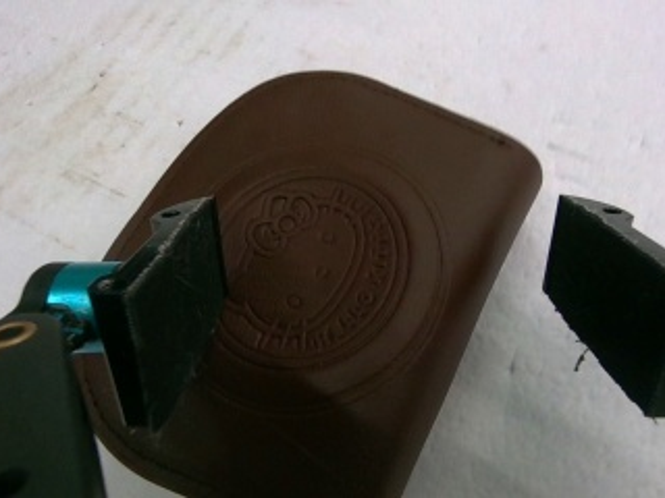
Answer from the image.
Question: How far back from the lens is the surface at (x=433, y=345)? Tell me briefly.
Answer: The z-distance from the camera to the surface at (x=433, y=345) is 9.3 cm.

Question: Give the pixel coordinates of the pouch.
Answer: (x=346, y=258)

